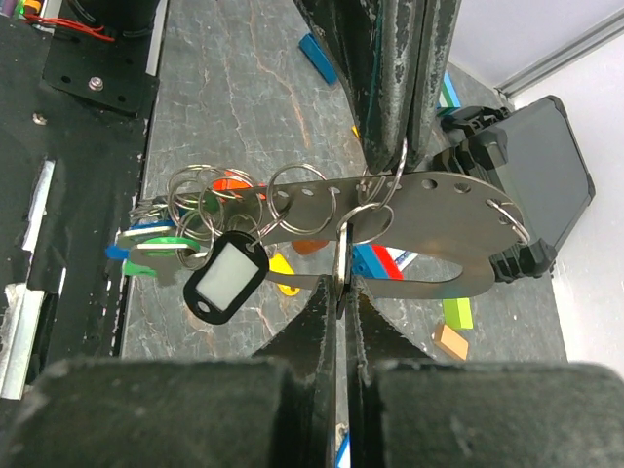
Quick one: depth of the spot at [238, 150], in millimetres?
430
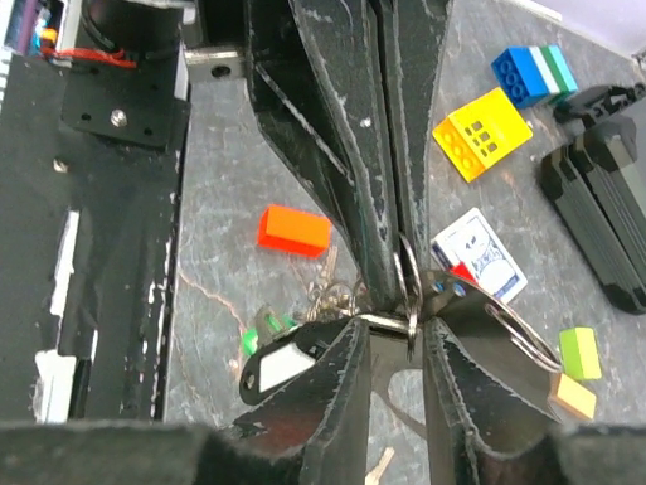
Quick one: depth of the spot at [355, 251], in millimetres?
160
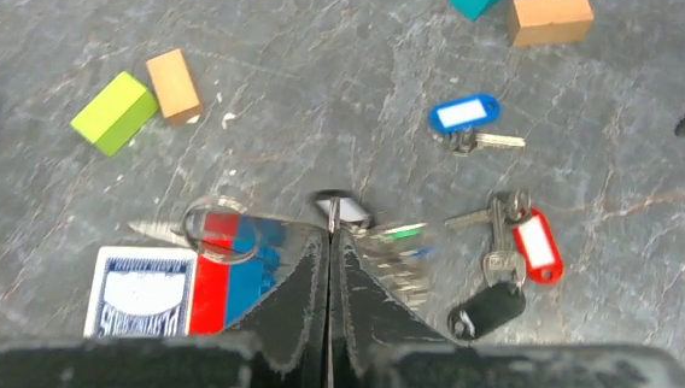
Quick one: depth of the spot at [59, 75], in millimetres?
379
